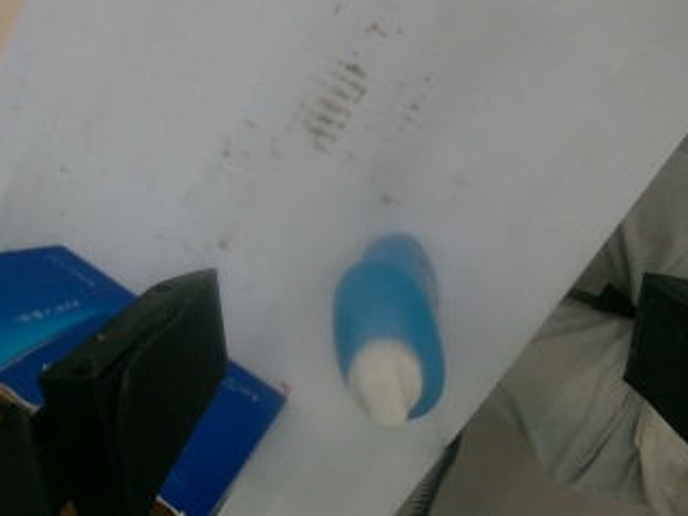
Operator: What depth would a depth sensor at the camera report for the blue bottle at (390,323)?
1) 220 mm 2) 391 mm
Robot: 1
Operator: What's the distance from my viewpoint to the point at (400,271)?
1) 393 mm 2) 642 mm 3) 240 mm
Robot: 3
Operator: which one closer to camera, the blue box at (24,323) or the point at (226,72)?
1) the point at (226,72) 2) the blue box at (24,323)
Robot: 2
Operator: I want to know how far the point at (9,196) is from the camera.
1) 435 mm 2) 659 mm
Robot: 1
